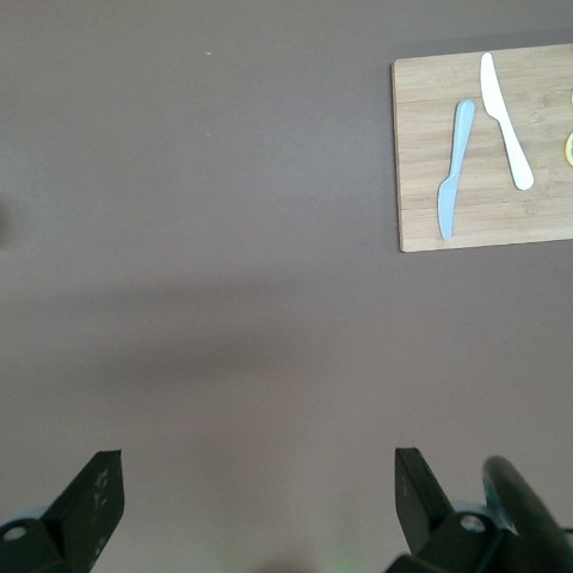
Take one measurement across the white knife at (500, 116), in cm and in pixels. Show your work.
True size ≈ 17.0 cm
Endpoints: (481, 60), (525, 189)
Apparent size = √((525 − 481)² + (189 − 60)²) = 136 px
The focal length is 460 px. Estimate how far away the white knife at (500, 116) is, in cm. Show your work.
Depth = focal length × true size ÷ apparent size = 460 × 17.0 ÷ 136 = 57.5 cm
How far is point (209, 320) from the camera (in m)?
0.634
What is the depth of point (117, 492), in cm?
14.6
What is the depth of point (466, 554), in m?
0.094
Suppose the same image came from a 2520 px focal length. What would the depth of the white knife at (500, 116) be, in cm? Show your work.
Depth = focal length × true size ÷ apparent size = 2520 × 17.0 ÷ 136 = 315.0 cm
